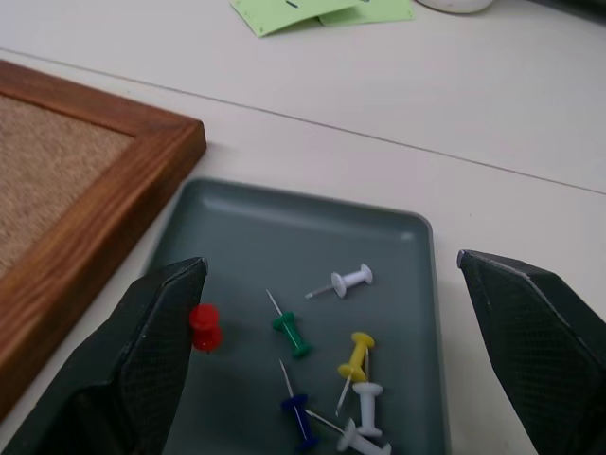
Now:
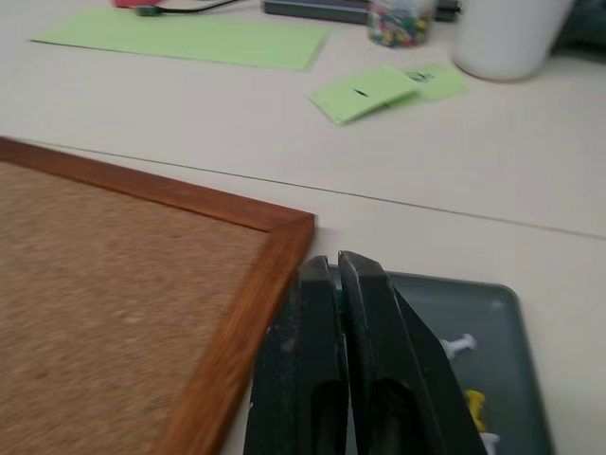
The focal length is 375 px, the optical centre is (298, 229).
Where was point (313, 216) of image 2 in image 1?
[199, 123]
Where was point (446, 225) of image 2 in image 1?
[365, 150]
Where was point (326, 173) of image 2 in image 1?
[232, 85]
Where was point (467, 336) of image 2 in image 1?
[364, 267]
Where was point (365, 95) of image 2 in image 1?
[296, 6]
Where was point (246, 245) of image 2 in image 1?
[102, 150]
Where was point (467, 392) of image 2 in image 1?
[353, 334]
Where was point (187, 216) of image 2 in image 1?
[31, 112]
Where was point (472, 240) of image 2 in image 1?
[392, 168]
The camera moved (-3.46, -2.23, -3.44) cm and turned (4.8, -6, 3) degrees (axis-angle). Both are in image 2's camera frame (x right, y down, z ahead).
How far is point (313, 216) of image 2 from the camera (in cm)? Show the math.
Same point in image 1: (199, 123)
Lens distortion: small
Corrected for the turn = (199, 123) rotated by (-4.8, 6, -3) degrees = (237, 162)
Parallax in x = 237 − 313 = -76 px
Pixels from centre = 237 − 298 = -61 px
Depth = (focal length × move right − pixels from centre × move ahead) ÷ parallax = (375 × (-3.46) − (-61) × (-3.44)) ÷ (-76) = (-1297.5 − 209.84) ÷ (-76) = -1507.34 ÷ (-76) = 19.8 cm
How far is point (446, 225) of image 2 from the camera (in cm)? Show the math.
Same point in image 1: (365, 150)
Lens distortion: small
Corrected for the turn = (365, 150) rotated by (-4.8, 6, -3) degrees = (402, 176)
Parallax in y = 176 − 225 = -49 px
Pixels from centre = 176 − 229 = -53 px
Depth = (focal length × move down − pixels from centre × move ahead) ÷ parallax = (375 × (-2.23) − (-53) × (-3.44)) ÷ (-49) = (-836.25 − 182.32) ÷ (-49) = -1018.57 ÷ (-49) = 20.8 cm
